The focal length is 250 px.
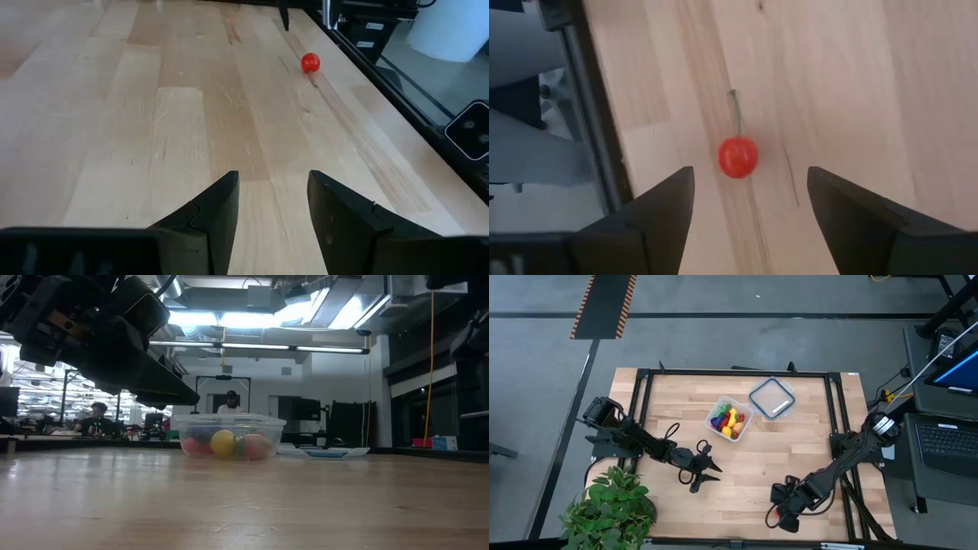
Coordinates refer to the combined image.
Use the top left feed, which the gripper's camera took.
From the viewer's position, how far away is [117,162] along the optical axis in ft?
0.62

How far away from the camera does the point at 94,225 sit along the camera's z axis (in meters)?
0.15

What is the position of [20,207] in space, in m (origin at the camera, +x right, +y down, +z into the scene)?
(-0.143, 0.042, 0.155)

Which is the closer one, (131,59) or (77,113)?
(77,113)

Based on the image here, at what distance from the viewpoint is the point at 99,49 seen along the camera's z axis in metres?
0.30

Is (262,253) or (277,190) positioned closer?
(262,253)

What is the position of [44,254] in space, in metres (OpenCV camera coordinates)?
(-0.029, 0.017, 0.036)

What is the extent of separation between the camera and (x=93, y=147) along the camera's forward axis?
0.645 feet

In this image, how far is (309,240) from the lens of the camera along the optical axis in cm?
16.6

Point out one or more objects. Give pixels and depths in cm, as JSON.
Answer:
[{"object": "cherry", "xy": [310, 62], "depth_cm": 32.8}]

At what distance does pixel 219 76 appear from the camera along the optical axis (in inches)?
11.67

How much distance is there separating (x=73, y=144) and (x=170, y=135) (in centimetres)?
7.5

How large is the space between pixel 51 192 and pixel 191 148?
0.331ft

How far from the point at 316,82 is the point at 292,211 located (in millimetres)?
198

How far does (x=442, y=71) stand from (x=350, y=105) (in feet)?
8.89

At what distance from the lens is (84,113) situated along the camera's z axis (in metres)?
0.22

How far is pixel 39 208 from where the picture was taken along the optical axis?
0.513ft

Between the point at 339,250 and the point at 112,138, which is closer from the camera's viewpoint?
the point at 339,250
